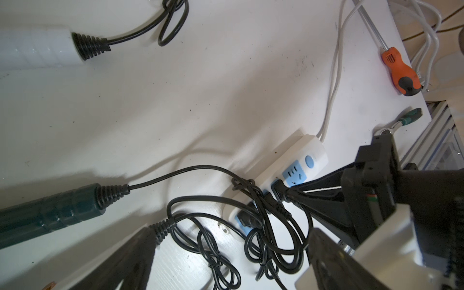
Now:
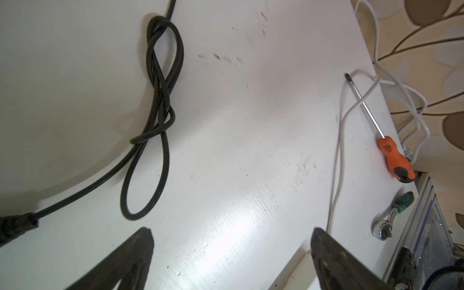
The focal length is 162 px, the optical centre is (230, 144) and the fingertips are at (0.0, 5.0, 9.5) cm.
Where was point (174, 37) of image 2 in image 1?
out of view
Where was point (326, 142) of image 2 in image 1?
[324, 46]
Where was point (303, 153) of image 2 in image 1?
[301, 50]
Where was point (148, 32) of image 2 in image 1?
out of view
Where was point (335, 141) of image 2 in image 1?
[334, 47]
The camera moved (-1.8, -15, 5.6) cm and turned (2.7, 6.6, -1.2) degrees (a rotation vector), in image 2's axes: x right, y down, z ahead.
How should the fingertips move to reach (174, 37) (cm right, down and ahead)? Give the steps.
Match in image 1: out of view, so can't triangulate
Depth: about 17.2 cm
Right of the camera: about -6.0 cm
Down from the camera: about -10.6 cm
Offset = (right, down, depth) - fingertips = (-6.0, -10.6, 17.2) - (0.0, 5.0, 9.5) = (-6.0, -15.6, 7.7) cm
If I closed now, would that point be between the fingertips? no
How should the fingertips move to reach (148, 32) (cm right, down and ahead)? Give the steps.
Match in image 1: out of view, so can't triangulate
Depth: about 15.5 cm
Right of the camera: about -7.9 cm
Down from the camera: about -10.1 cm
Offset = (right, down, depth) - fingertips = (-7.9, -10.1, 15.5) - (0.0, 5.0, 9.5) = (-7.9, -15.1, 6.0) cm
If I closed now, would that point be between the fingertips? no
